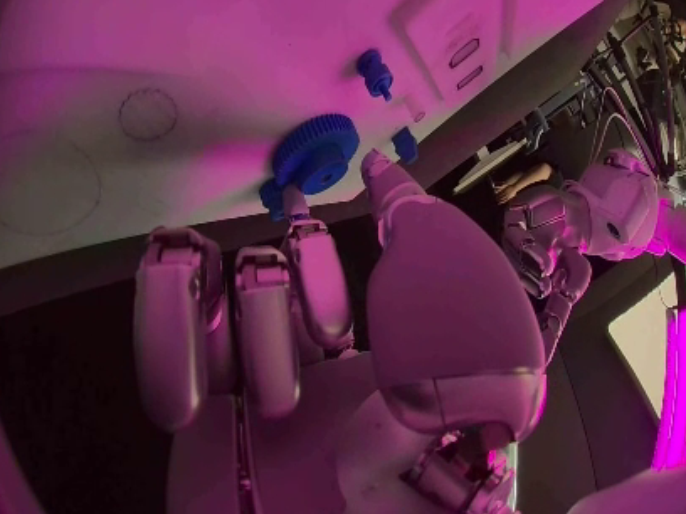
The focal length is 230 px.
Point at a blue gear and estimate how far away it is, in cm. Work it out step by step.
Location: (315, 153)
Edge pixels: (278, 185), (354, 125)
Size in the image = sqrt((354 - 278)^2 + (185 - 125)^2) = 97 px
True size ≈ 5.6 cm
Depth = focal length * true size / size in the image = 230 * 5.6 / 97 = 13.3 cm
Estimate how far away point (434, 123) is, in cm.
22.5
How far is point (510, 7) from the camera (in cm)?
9.5
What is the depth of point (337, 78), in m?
0.104
